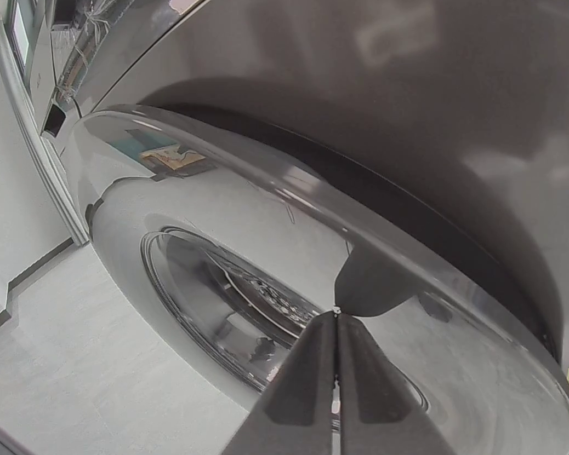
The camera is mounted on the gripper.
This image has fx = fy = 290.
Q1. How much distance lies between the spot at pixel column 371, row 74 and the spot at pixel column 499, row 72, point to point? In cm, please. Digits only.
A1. 3.6

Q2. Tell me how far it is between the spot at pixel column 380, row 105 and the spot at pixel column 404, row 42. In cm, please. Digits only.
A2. 2.1

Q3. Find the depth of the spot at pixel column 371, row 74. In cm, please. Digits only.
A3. 7.2

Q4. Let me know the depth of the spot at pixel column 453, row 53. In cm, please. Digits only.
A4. 5.4

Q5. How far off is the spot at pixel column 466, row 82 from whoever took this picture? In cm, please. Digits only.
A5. 5.7

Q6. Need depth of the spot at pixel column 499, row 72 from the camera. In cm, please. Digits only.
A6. 5.0

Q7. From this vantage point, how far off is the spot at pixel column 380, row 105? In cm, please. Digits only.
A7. 7.7

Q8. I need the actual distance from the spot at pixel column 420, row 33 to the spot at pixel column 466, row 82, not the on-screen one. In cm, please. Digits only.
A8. 1.8

